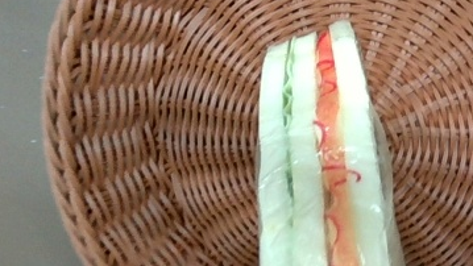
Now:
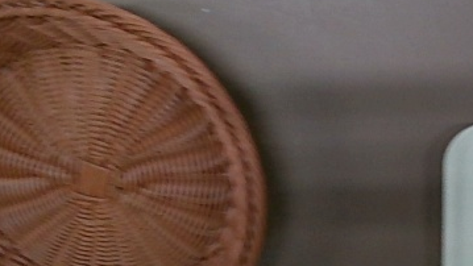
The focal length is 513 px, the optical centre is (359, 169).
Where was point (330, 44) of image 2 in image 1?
out of view
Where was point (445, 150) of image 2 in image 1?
out of view
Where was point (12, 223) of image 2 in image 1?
[187, 150]
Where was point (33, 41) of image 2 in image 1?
out of view
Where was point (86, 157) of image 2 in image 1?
hidden
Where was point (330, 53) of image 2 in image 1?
out of view
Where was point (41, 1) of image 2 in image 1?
out of view
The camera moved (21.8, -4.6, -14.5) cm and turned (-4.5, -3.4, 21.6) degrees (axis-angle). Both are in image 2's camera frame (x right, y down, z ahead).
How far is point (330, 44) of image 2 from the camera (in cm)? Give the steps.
Same point in image 1: out of view, so can't triangulate
Depth by eye ≈ 40.0 cm
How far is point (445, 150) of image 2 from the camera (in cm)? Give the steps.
Same point in image 1: out of view, so can't triangulate
Depth by eye ≈ 42.4 cm
